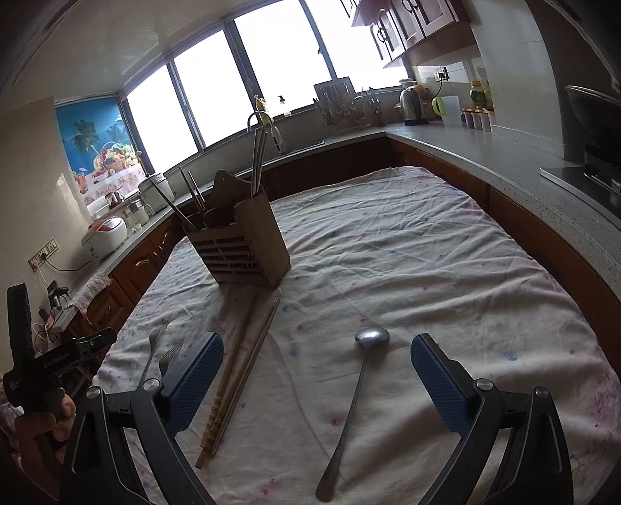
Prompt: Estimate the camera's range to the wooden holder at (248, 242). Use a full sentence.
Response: From the lens, the wooden holder at (248, 242) is about 0.32 m away.

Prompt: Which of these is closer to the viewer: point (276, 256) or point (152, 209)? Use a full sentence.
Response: Comparing point (276, 256) and point (152, 209), the smaller distance from the camera belongs to point (276, 256).

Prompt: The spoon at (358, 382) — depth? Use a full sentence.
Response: The z-distance from the camera to the spoon at (358, 382) is 0.20 m.

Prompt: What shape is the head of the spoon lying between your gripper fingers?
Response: The head of the spoon is a rounded oval.

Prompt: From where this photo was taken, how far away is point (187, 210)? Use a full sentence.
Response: The camera is separated from point (187, 210) by 1.43 m.

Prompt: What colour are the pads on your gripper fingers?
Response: Dark blue

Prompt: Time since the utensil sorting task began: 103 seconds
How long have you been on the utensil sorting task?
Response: 103 seconds

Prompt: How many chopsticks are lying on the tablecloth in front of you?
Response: There are two chopsticks lying on the tablecloth.

